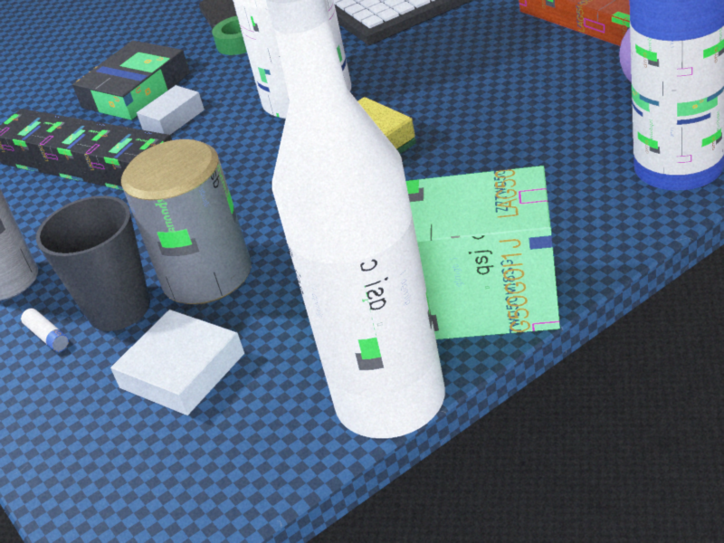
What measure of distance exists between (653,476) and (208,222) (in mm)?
862

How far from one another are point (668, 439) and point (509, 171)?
2.769 feet

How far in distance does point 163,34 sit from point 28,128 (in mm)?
245

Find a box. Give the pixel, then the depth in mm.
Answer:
(72, 147), 1013 mm

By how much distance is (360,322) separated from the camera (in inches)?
25.88

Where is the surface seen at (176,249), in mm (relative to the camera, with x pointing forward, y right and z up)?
(823, -138, 16)

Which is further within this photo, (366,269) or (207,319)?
(207,319)

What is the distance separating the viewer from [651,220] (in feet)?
2.77

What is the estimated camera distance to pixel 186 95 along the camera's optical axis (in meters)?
1.08

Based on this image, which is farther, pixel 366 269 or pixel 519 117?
pixel 519 117

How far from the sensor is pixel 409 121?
96.3 cm

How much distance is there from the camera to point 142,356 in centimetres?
79.4

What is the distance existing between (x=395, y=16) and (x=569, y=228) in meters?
0.39

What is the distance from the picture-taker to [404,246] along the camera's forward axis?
643mm

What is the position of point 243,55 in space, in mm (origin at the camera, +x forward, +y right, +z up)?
(1167, -125, 228)

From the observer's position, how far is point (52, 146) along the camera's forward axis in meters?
1.02

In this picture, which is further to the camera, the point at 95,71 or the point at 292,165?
the point at 95,71

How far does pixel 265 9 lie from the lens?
96.9cm
